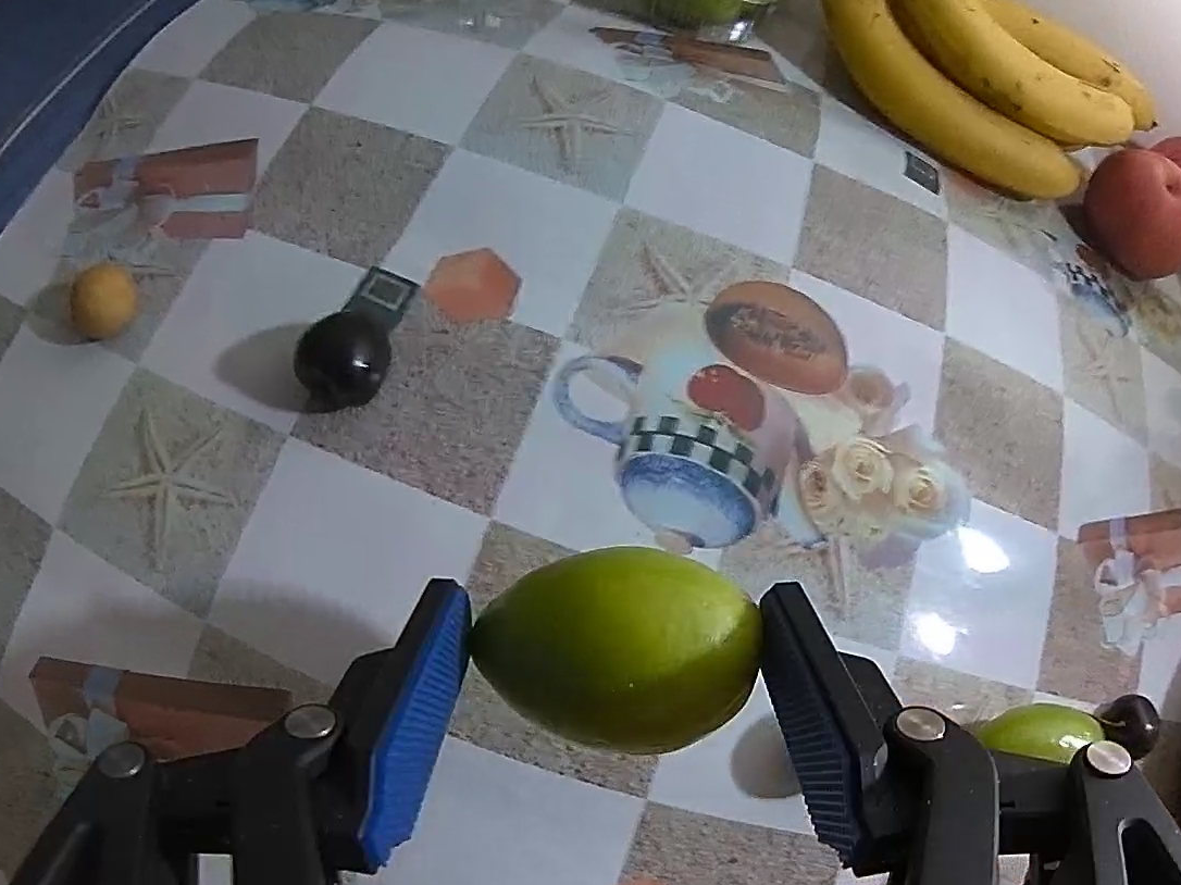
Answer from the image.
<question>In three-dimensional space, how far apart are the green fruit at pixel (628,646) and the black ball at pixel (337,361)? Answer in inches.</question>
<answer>Around 4.6in.</answer>
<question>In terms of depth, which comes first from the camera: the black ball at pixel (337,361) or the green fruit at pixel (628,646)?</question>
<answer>Looks like the green fruit.</answer>
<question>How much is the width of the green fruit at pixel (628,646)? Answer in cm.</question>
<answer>It measures about 4.9cm.</answer>
